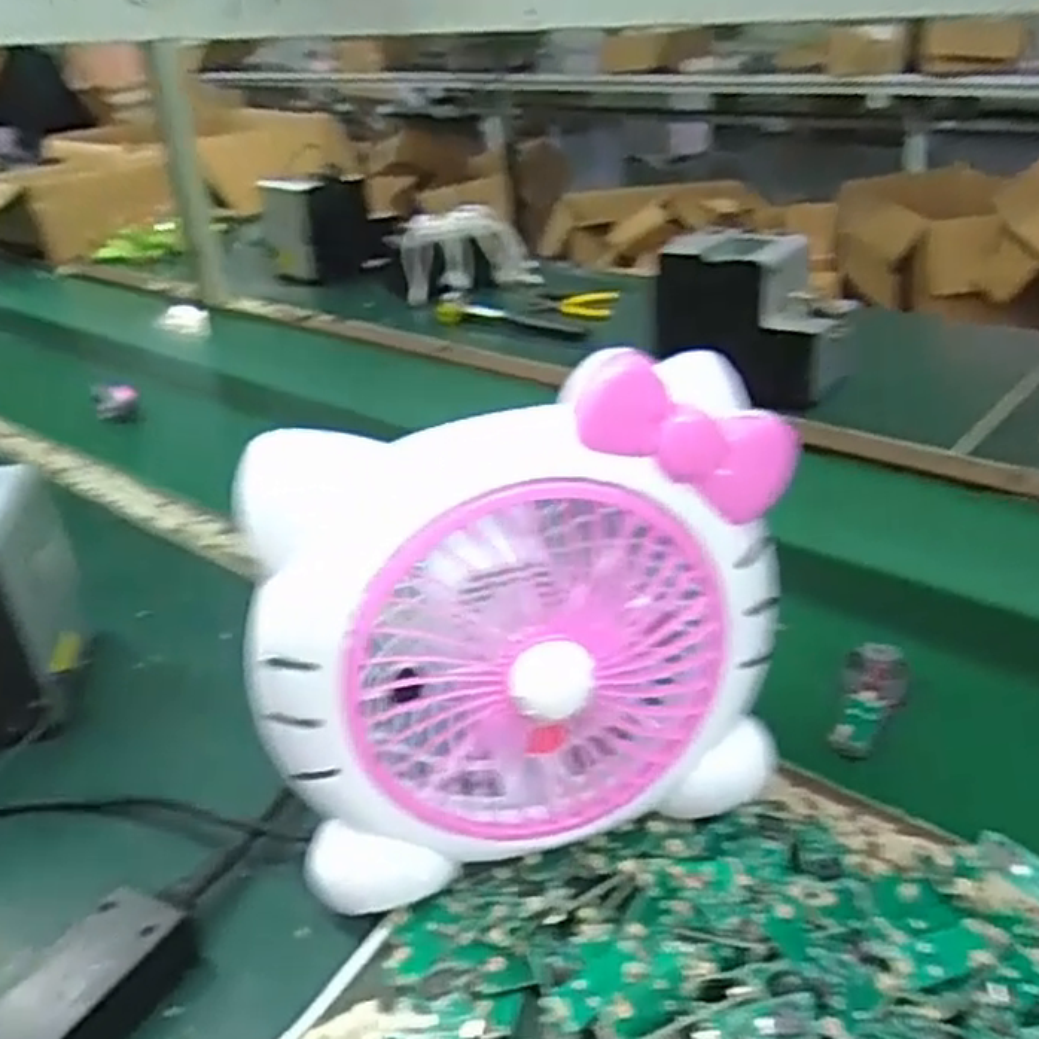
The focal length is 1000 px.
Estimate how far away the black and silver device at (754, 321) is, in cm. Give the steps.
Edge pixels: (654, 320), (853, 320)
Physical span ≈ 21.7 cm
Span in the image = 853 − 654 = 199 px
Depth = focal length × physical span ÷ span in the image = 1000 × 21.7 ÷ 199 = 109.0 cm
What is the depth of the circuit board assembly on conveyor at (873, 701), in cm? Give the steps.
Edge pixels: (884, 643), (856, 759)
Physical span ≈ 7.5 cm
Span in the image = √((884 − 856)² + (759 − 643)²) = 119 px
Depth = focal length × physical span ÷ span in the image = 1000 × 7.5 ÷ 119 = 63.0 cm
